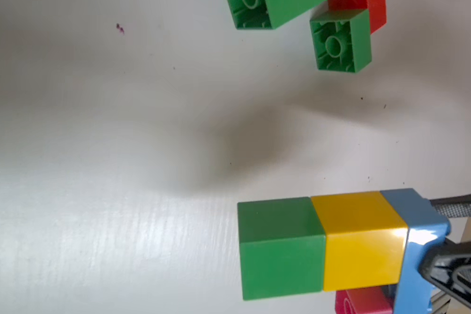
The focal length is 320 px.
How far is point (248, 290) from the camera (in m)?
0.139
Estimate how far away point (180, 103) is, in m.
0.161
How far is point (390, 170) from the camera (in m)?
0.332
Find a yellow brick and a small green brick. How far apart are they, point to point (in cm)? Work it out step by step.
Yellow brick: pixel (364, 226), depth ≈ 14.0 cm
Small green brick: pixel (339, 29), depth ≈ 19.7 cm
Difference in the image plane ≈ 10.4 cm
Depth difference = 19.7 - 14.0 = 5.7 cm
Total distance = √(difference in the image plane² + depth difference²) = √(10.4² + 5.7²) = 11.9 cm
